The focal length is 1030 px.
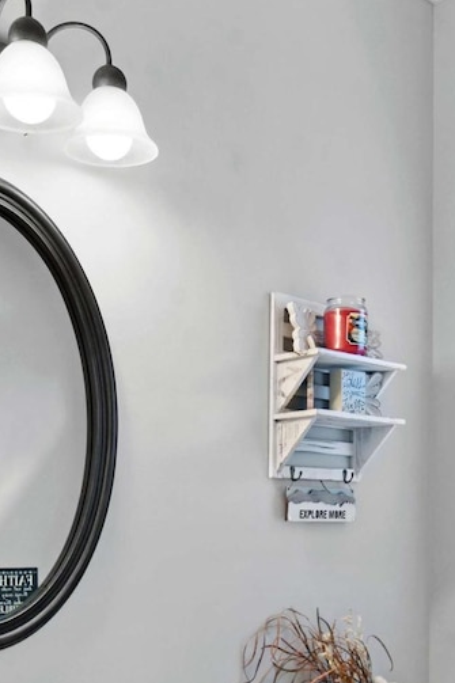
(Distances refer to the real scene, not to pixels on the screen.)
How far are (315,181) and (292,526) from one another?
0.76m

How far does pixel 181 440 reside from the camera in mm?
1966

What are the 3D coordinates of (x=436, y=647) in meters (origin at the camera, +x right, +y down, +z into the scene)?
(0.50, 0.73, 2.50)

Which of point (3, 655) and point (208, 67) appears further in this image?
point (208, 67)

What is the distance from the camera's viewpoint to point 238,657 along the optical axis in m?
2.03

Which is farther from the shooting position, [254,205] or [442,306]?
[442,306]

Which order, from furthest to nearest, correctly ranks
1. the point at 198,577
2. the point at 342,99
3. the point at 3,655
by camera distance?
the point at 342,99
the point at 198,577
the point at 3,655

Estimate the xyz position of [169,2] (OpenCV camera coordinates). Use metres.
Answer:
(-0.12, -0.67, 2.02)

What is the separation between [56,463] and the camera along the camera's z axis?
175 centimetres

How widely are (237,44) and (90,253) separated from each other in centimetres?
63

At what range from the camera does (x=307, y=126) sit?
2.30 meters

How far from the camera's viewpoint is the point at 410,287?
254 cm

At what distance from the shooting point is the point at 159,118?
6.49 feet

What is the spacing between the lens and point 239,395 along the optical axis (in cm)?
208

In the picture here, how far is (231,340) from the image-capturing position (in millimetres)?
2073

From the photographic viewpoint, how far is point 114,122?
1.68m

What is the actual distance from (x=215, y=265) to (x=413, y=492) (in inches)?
32.6

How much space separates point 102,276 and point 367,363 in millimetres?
620

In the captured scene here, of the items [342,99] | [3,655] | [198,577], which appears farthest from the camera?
[342,99]

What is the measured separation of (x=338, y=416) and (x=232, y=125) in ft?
2.09

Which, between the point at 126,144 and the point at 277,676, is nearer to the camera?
the point at 126,144

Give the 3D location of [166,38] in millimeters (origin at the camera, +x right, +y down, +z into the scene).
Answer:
(-120, -593, 2008)

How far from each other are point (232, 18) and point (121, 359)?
0.79 m
